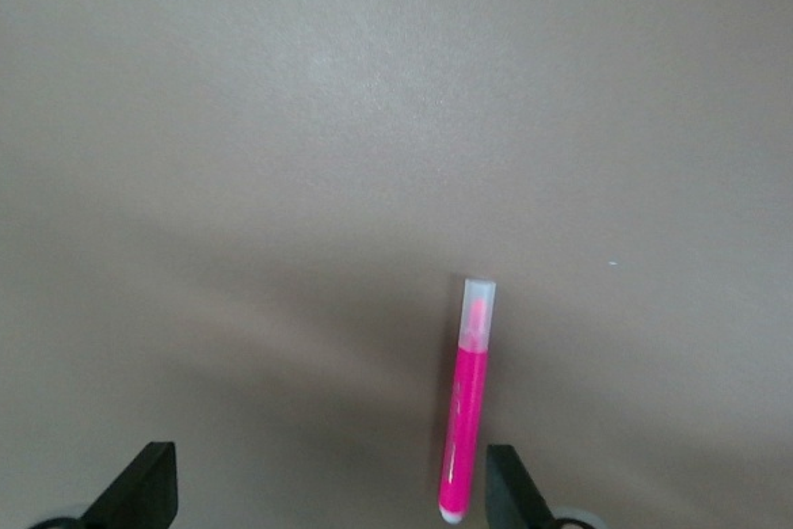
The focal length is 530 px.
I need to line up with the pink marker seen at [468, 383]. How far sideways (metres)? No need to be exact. About 0.06 m to the right, I think.
